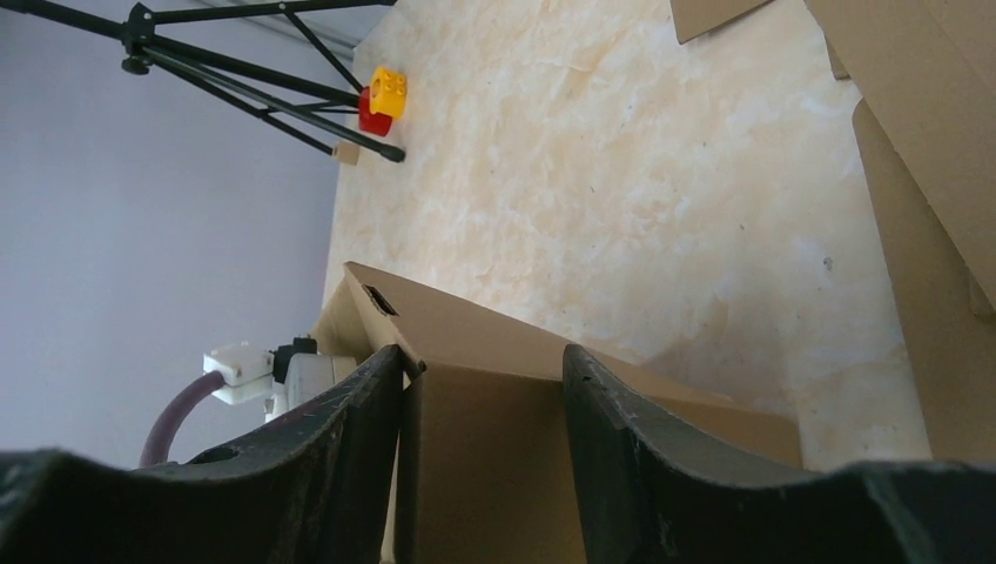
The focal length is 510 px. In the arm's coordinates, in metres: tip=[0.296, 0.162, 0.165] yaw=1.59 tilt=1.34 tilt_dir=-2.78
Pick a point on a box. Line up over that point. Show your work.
Box: pixel (485, 476)
Where the gripper would land: (484, 355)
Error right in the picture: about 0.012 m
Error up in the picture: about -0.032 m
Picture right, in the arm's axes = (cos(yaw), sin(yaw)) = (cos(1.59), sin(1.59)) = (-0.019, 1.000)
Picture up, in the arm's axes = (-sin(yaw), cos(yaw)) = (-1.000, -0.019)
Move = error right * picture right + error up * picture up = 0.012 * (-0.019, 1.000) + (-0.032) * (-1.000, -0.019) = (0.032, 0.013) m
Target = tip + move = (0.296, 0.162) + (0.032, 0.013) = (0.328, 0.175) m
Distance to move = sqrt(0.032^2 + 0.013^2) = 0.035 m
Lined up already (within 0.02 m)? 0.035 >= 0.02, so no
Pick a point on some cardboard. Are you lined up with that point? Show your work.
Cardboard: pixel (949, 337)
Where the gripper would land: (484, 355)
Error right in the picture: about 0.073 m
Error up in the picture: about 0.011 m
Picture right, in the arm's axes = (cos(yaw), sin(yaw)) = (cos(1.59), sin(1.59)) = (-0.019, 1.000)
Picture up, in the arm's axes = (-sin(yaw), cos(yaw)) = (-1.000, -0.019)
Move = error right * picture right + error up * picture up = 0.073 * (-0.019, 1.000) + 0.011 * (-1.000, -0.019) = (-0.012, 0.073) m
Target = tip + move = (0.296, 0.162) + (-0.012, 0.073) = (0.284, 0.235) m
Distance to move = sqrt((-0.012)^2 + 0.073^2) = 0.074 m
Lined up (within 0.02 m)? 0.074 >= 0.02, so no
